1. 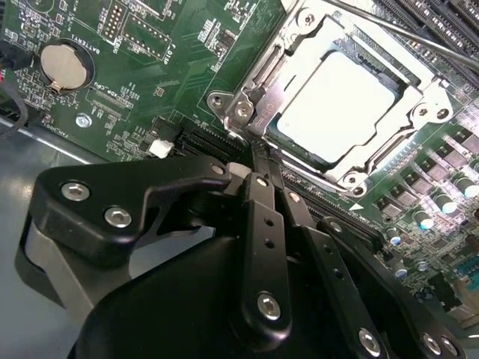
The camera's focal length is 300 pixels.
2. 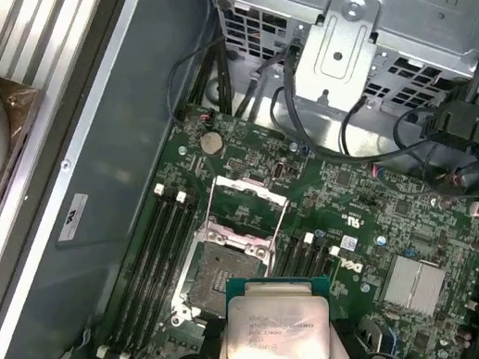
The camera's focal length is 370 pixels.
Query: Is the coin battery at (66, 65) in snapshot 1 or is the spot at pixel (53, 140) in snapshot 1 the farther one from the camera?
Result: The spot at pixel (53, 140) in snapshot 1
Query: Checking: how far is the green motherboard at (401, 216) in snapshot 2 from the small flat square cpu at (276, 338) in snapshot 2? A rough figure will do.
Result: 9 in
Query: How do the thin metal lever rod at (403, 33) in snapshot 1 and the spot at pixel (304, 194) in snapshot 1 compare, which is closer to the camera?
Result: The thin metal lever rod at (403, 33) in snapshot 1
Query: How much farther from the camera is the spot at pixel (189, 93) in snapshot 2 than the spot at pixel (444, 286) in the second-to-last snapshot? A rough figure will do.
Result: 6 in
